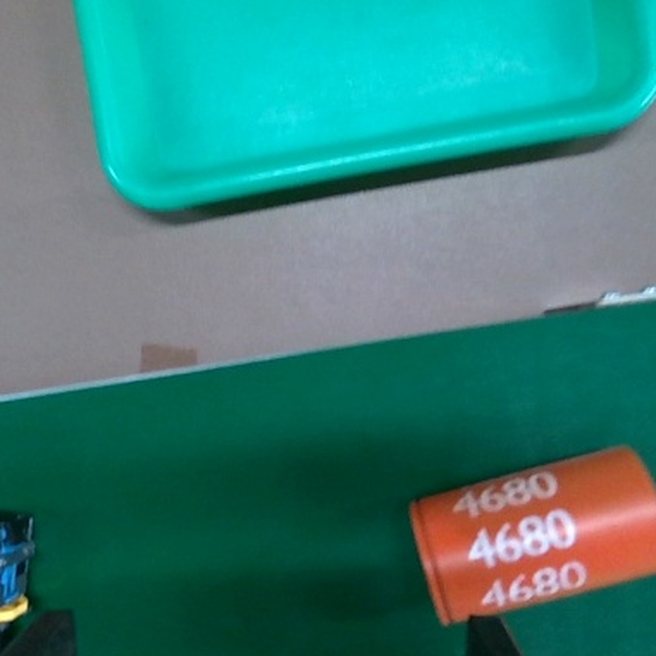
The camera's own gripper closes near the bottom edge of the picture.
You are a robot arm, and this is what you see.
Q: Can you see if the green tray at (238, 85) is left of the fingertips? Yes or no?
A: Yes
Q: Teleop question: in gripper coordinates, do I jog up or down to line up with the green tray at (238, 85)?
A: To aim directly at the green tray at (238, 85), the end effector must shift, in its own frame, up.
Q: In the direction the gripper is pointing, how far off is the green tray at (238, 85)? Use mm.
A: In the pointing direction, the distance still to close between the jaws and the green tray at (238, 85) is 179 mm.
